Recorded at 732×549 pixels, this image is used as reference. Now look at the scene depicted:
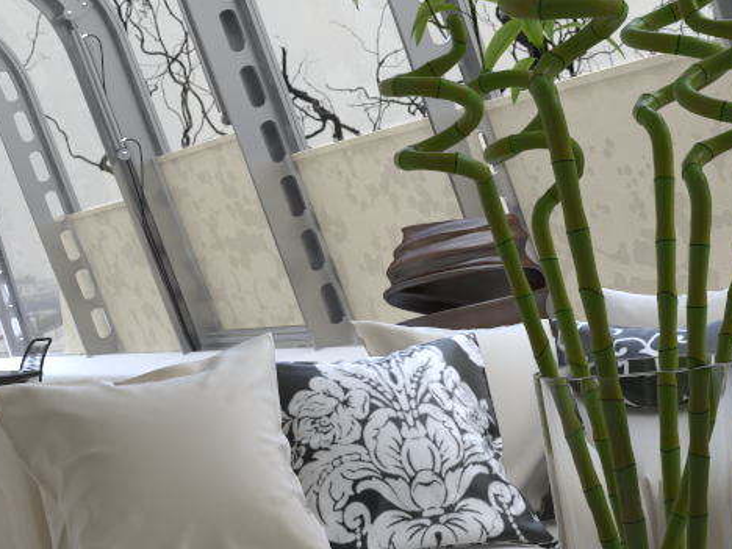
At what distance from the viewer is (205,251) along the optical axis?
26.9ft

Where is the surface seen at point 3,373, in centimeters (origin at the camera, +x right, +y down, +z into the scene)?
(-198, 54, 746)

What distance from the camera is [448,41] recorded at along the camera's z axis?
18.9 feet

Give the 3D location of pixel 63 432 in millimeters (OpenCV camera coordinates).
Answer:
(-586, 306, 2649)

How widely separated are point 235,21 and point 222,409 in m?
4.66

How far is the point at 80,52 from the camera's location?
8015 mm

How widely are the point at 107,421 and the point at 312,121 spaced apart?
444cm

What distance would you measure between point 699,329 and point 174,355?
7.37 m

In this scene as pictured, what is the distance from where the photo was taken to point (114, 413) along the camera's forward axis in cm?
264

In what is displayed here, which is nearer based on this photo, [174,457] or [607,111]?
[174,457]

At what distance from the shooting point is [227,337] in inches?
323

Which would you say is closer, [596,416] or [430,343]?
[596,416]

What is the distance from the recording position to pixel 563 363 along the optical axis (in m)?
3.31

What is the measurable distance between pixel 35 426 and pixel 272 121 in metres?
4.51

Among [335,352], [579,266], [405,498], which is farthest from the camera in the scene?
[335,352]

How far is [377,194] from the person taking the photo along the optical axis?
661 centimetres

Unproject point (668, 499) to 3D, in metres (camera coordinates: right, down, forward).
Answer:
(0.28, 0.21, 1.30)

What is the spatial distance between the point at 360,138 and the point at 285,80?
685 millimetres

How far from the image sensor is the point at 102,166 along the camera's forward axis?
906cm

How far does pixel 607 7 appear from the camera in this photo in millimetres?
1267

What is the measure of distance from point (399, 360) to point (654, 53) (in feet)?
8.14

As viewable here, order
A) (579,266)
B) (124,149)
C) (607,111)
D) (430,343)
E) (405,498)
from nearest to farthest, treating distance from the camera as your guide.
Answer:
(579,266)
(405,498)
(430,343)
(607,111)
(124,149)

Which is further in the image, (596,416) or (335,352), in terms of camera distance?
(335,352)
